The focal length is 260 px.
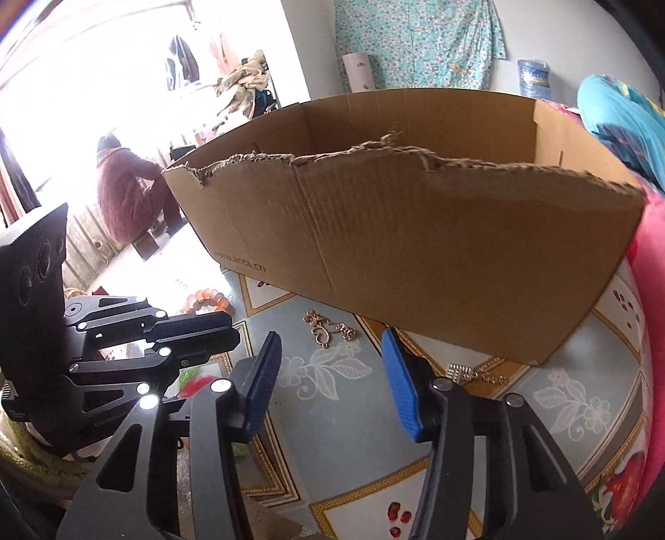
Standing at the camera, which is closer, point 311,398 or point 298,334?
point 311,398

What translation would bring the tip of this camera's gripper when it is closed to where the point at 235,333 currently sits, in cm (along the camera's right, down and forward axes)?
(-5.5, -0.3, 0.8)

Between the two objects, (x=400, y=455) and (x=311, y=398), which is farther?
(x=311, y=398)

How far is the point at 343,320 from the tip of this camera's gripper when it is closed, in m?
0.03

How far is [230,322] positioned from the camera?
149 mm

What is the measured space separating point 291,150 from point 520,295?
29.5cm

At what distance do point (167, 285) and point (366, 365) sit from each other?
229mm

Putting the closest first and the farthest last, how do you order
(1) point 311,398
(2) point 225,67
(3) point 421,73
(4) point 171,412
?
(4) point 171,412
(1) point 311,398
(3) point 421,73
(2) point 225,67

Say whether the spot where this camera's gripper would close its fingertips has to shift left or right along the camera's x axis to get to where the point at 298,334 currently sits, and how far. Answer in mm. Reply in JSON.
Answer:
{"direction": "left", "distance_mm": 21}

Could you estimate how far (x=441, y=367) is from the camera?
0.12 m

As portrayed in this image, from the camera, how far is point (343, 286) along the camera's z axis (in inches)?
5.67

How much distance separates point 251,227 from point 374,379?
0.371ft

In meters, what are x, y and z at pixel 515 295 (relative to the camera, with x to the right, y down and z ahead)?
(0.075, 0.008, 0.082)

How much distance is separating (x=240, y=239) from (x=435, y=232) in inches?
5.15

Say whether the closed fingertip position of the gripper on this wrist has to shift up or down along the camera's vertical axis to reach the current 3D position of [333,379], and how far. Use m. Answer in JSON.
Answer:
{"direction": "down", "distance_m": 0.022}

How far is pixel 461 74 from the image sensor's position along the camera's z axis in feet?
4.12

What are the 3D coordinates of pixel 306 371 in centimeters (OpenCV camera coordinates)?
(-1.3, 5.7, 14.2)

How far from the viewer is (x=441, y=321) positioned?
0.394 feet

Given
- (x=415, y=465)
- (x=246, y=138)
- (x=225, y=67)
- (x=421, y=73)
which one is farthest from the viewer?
(x=225, y=67)

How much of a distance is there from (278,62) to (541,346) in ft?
6.66

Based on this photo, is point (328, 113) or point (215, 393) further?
point (328, 113)

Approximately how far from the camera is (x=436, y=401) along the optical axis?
0.228ft

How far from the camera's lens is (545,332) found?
84mm

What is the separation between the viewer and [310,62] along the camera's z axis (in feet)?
4.40

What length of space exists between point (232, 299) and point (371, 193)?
0.16 meters

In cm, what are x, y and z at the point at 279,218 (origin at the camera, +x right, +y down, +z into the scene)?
(-2.6, -2.9, 12.7)

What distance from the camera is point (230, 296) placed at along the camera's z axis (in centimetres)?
20.5
